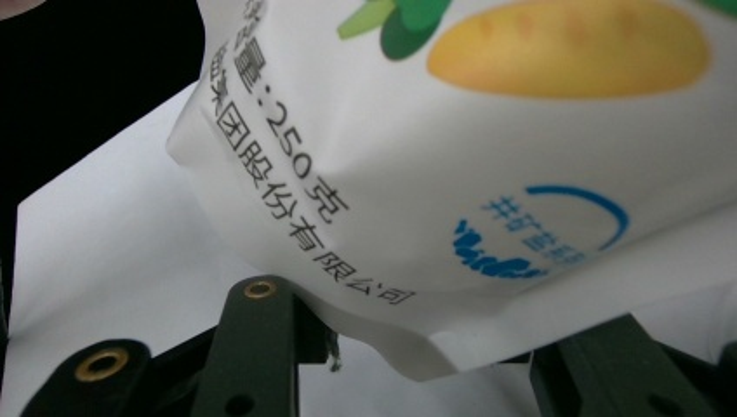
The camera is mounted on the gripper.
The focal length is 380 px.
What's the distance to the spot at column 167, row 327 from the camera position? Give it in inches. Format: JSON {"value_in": 6.5}
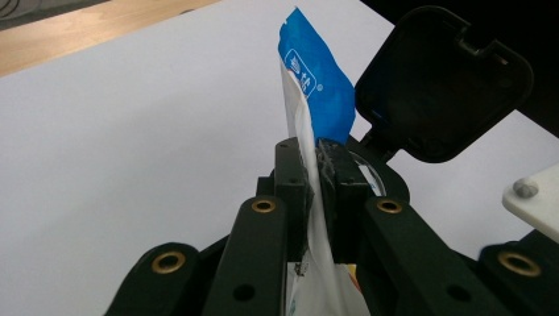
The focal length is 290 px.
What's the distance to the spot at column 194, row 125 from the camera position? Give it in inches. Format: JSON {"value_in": 10.4}
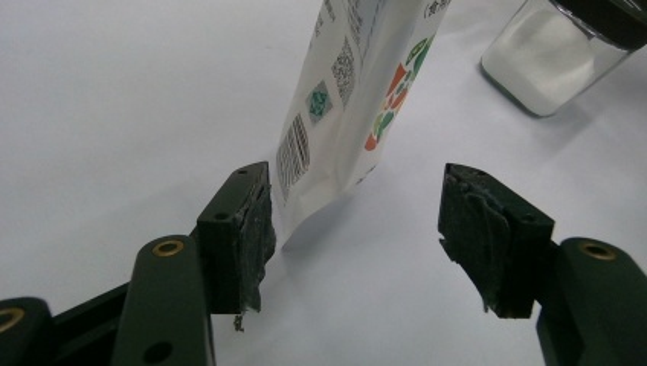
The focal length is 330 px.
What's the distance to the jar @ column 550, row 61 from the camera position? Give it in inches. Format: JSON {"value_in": 8.8}
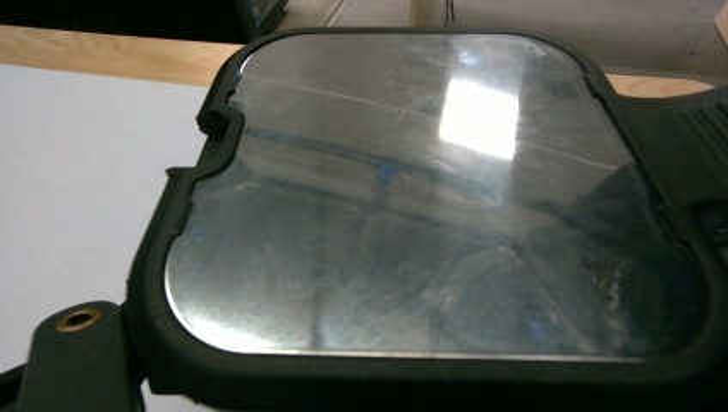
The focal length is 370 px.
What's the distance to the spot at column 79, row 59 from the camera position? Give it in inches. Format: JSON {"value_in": 12.7}
